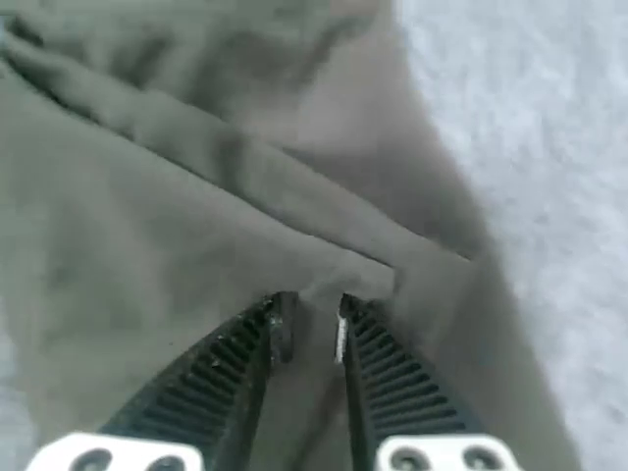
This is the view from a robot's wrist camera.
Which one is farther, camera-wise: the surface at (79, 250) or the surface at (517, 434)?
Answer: the surface at (517, 434)
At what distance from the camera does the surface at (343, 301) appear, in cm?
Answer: approx. 12.8 centimeters
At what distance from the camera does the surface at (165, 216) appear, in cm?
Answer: approx. 12.3 centimeters
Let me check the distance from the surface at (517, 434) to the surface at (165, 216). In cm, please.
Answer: approx. 12.9 centimeters
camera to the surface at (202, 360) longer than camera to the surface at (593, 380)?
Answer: no
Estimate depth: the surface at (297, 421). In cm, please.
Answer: approx. 12.9 centimeters
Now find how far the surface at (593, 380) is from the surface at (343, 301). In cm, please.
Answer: approx. 9.6 centimeters
